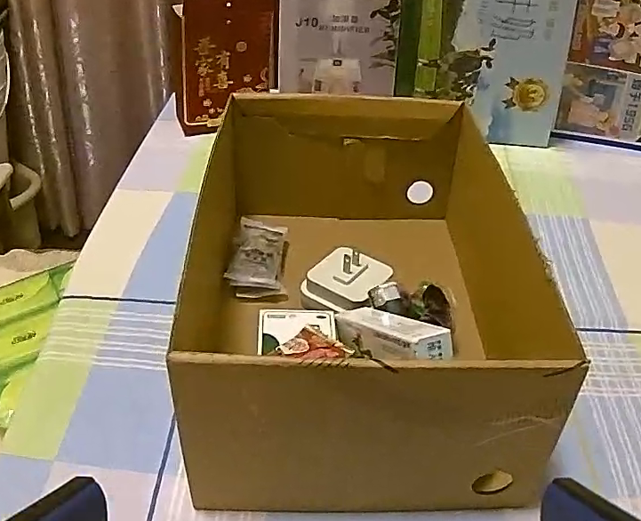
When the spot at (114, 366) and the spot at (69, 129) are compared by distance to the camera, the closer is the spot at (114, 366).
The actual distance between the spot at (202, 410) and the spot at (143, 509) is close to 0.106 meters.
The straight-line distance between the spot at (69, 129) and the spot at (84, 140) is 0.064 meters.
